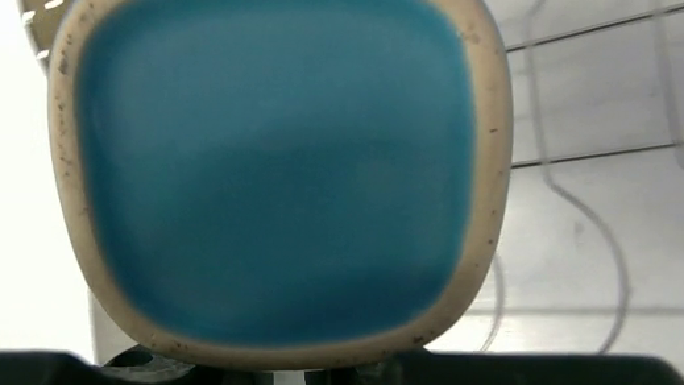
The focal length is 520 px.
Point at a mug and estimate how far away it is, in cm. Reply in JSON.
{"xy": [282, 98], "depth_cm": 6.2}
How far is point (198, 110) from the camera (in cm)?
6.3
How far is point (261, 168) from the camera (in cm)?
6.5
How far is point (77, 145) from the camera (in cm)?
6.4
